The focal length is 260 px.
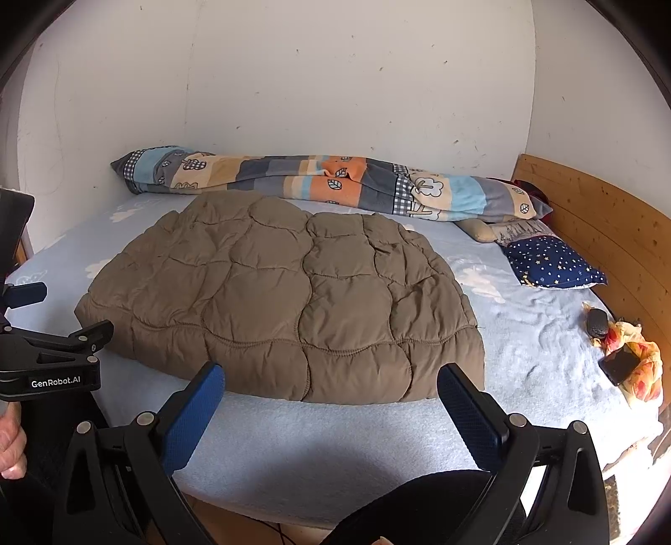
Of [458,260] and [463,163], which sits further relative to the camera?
[463,163]

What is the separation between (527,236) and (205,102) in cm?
162.9

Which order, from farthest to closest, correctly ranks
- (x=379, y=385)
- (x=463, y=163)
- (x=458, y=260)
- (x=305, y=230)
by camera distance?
1. (x=463, y=163)
2. (x=458, y=260)
3. (x=305, y=230)
4. (x=379, y=385)

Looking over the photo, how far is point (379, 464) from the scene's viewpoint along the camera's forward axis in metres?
0.210

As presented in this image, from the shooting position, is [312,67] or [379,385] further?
[312,67]

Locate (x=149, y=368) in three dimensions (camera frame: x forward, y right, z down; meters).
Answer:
(0.256, -0.228, 0.100)

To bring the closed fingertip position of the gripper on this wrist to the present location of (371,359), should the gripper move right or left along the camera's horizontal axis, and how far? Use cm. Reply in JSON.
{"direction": "right", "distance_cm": 3.7}

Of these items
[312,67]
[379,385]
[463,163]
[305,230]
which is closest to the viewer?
[379,385]

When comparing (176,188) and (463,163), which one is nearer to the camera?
(176,188)

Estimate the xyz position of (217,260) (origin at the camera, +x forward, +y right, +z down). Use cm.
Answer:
(29.0, -13.7, -3.4)

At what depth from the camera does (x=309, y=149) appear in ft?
3.818

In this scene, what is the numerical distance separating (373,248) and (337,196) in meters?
0.536

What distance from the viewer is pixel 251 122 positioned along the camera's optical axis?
1.093 m

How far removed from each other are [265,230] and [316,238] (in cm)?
7.6

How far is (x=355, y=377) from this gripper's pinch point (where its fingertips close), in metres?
0.107

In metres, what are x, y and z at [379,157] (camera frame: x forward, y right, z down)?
(1.153, 0.244, -0.658)

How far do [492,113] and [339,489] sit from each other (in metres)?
1.556

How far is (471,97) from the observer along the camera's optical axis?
88.8 cm

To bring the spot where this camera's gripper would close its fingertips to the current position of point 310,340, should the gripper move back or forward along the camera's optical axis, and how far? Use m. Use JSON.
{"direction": "forward", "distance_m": 0.110}

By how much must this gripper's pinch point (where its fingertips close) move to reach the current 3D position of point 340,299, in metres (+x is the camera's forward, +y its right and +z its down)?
(0.133, 0.009, -0.026)

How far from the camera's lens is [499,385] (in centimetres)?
28.2

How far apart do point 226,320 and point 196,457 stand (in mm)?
145

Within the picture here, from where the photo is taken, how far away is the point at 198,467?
0.181 m

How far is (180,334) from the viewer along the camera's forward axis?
217 mm

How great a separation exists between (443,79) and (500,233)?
836mm

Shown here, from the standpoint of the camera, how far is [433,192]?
0.759 meters

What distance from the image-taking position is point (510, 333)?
0.374 meters
